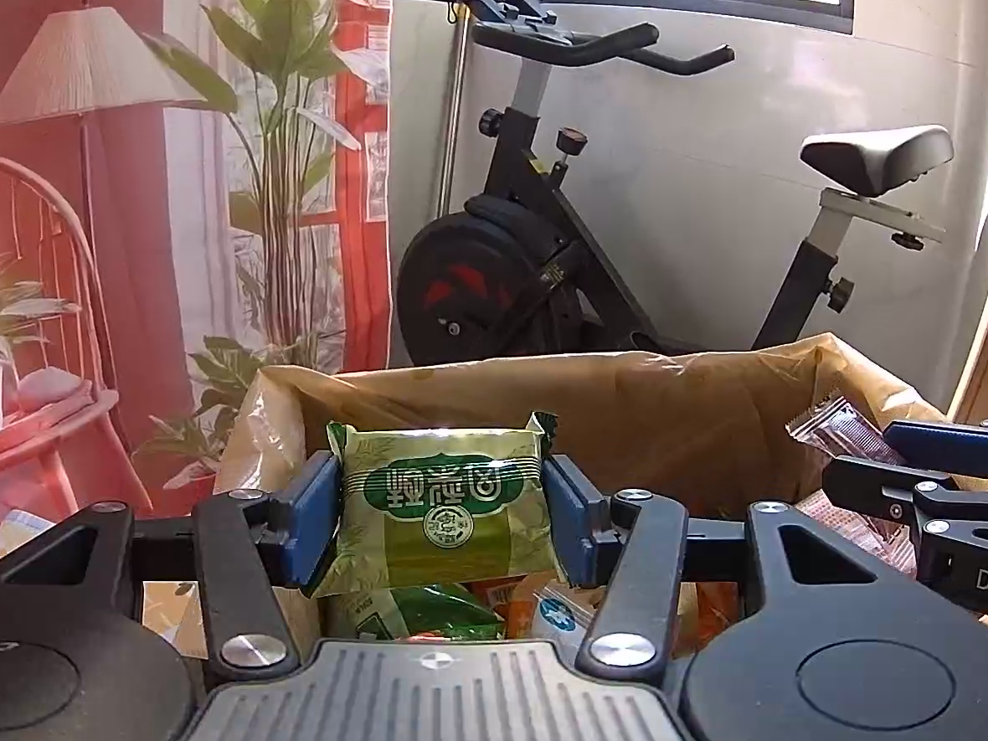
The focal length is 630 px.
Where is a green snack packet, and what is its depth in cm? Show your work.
Position in the image: (437, 506)
Opposite edges: (431, 429), (437, 583)
Apparent size = sqrt((437 - 431)^2 + (583 - 429)^2) = 154 px
Actual size ≈ 3.5 cm
Distance from the camera = focal length * actual size / apparent size = 630 * 3.5 / 154 = 14.3 cm
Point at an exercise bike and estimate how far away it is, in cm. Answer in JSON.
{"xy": [512, 275], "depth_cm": 116.6}
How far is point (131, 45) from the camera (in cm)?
60.8
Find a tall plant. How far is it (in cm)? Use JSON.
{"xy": [279, 26], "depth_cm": 75.5}
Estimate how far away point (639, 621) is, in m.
0.065
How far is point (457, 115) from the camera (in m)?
1.470
